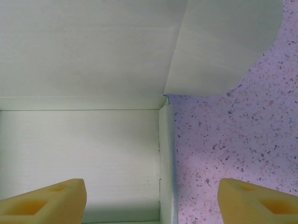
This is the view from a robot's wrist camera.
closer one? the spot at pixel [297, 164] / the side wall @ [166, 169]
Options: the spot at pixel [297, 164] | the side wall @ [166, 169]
the side wall @ [166, 169]
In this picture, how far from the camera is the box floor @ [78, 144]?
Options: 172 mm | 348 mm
172 mm
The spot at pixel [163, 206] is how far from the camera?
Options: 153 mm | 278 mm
153 mm
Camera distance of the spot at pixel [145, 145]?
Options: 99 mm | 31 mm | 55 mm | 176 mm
176 mm
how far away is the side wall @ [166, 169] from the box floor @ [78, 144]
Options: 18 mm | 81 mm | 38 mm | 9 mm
81 mm
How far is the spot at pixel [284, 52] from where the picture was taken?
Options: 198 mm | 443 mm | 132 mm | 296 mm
198 mm
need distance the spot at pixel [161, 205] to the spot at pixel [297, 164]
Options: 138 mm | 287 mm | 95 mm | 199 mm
138 mm
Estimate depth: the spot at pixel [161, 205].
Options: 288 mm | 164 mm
164 mm
